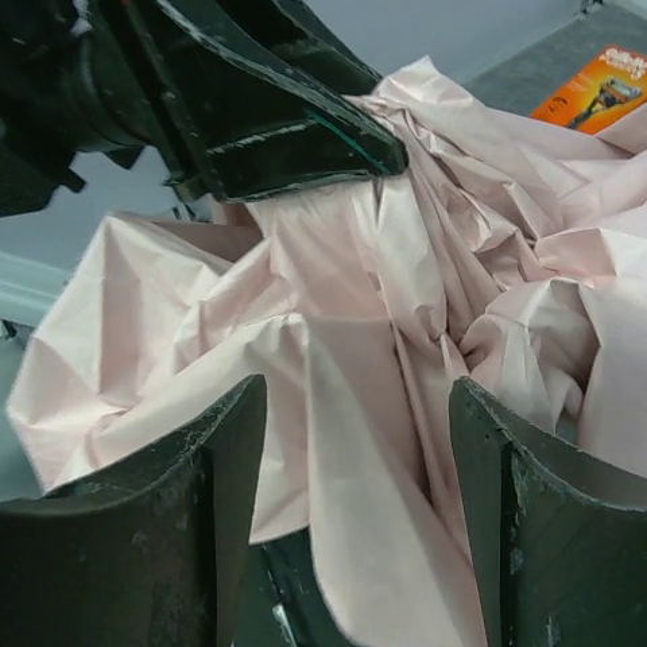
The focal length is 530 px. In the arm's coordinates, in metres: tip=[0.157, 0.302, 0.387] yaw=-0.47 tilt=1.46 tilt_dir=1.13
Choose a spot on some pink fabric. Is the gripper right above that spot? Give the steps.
Pink fabric: pixel (391, 279)
Where the gripper would land: (463, 572)
Gap right in the image ≈ 0.008 m, ignoring height (the point only appears left of the landing spot because of the viewpoint)
Gap up in the image ≈ 0.056 m
Image right, in the arm's axes = (cos(yaw), sin(yaw)) = (cos(-0.47), sin(-0.47)) = (0.892, -0.453)
Image up, in the arm's axes = (-sin(yaw), cos(yaw)) = (0.453, 0.892)
Move = gap right * image right + gap up * image up = 0.008 * (0.892, -0.453) + 0.056 * (0.453, 0.892) = (0.033, 0.046) m
New position = tip + move = (0.157, 0.302) + (0.033, 0.046) = (0.190, 0.348) m
Length of the move = sqrt(0.033^2 + 0.046^2) = 0.057 m
Lined up (within 0.02 m)? 0.057 >= 0.02, so no
